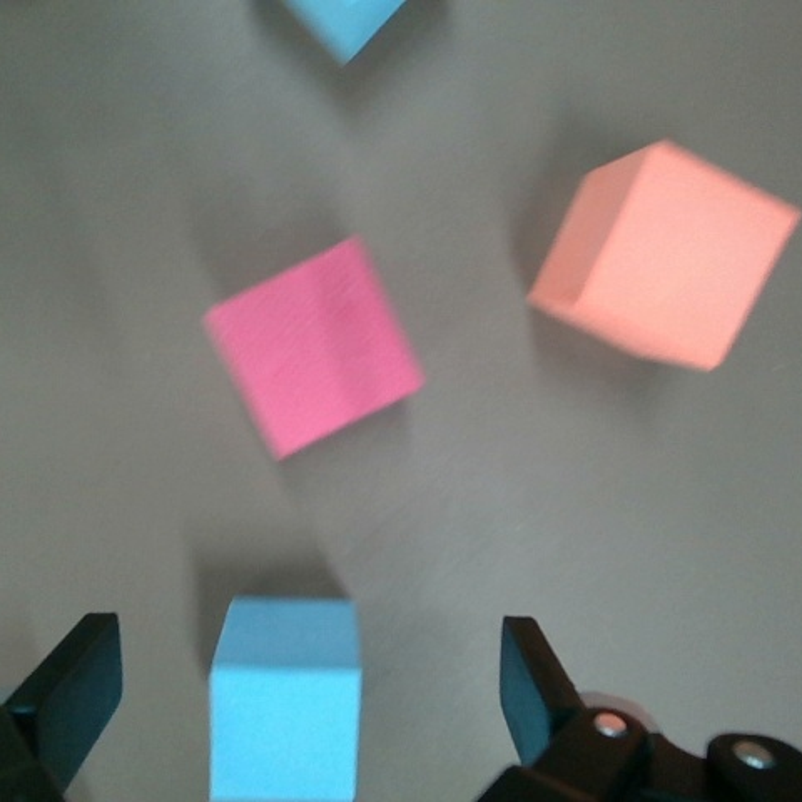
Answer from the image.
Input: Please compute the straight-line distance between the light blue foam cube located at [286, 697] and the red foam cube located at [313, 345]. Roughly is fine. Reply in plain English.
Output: The distance is about 0.14 metres.
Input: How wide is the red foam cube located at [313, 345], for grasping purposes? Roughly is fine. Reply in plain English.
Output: I'd put it at 0.06 metres.
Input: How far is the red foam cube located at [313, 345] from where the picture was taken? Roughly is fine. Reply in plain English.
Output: 0.23 metres.
